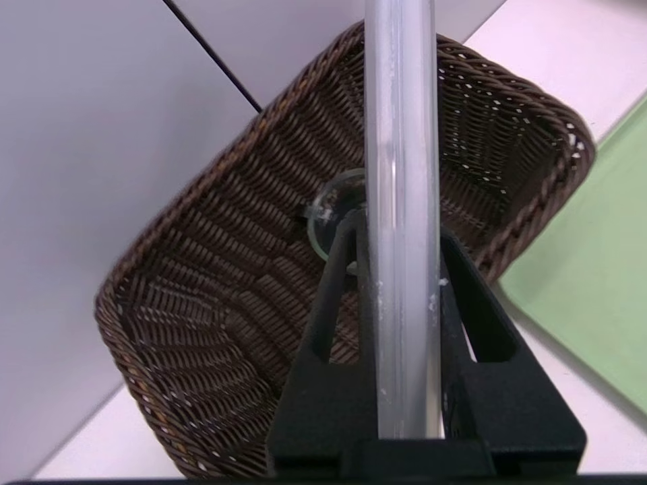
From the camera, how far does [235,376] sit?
0.326 meters

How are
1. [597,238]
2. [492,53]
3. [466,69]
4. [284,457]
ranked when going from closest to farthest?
1. [284,457]
2. [466,69]
3. [597,238]
4. [492,53]

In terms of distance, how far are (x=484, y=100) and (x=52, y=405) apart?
16.18 inches

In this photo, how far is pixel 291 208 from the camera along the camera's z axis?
361mm

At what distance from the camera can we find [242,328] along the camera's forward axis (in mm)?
367

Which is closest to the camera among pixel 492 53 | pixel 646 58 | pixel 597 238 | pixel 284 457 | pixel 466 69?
pixel 284 457

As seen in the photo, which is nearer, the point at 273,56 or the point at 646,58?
the point at 273,56

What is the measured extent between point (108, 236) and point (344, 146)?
0.617ft

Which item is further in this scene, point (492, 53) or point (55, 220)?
point (492, 53)

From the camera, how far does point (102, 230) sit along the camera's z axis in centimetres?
30.2

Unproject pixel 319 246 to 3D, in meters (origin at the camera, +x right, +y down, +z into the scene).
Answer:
(-0.002, 0.003, 0.310)

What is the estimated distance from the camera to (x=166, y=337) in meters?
0.321

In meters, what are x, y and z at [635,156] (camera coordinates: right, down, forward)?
(0.229, -0.063, 0.299)

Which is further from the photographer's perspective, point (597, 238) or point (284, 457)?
point (597, 238)

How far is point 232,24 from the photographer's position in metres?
0.267

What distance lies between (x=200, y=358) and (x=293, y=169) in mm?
157

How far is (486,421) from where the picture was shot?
0.314 ft

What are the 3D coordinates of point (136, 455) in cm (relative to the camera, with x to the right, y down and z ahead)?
(-16.2, 18.5, 38.9)

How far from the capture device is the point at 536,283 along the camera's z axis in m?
0.297

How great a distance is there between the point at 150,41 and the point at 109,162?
0.253 ft

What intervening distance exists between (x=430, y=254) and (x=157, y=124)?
0.697 ft

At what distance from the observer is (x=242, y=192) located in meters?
0.331

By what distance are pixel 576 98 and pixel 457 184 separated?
12.2cm
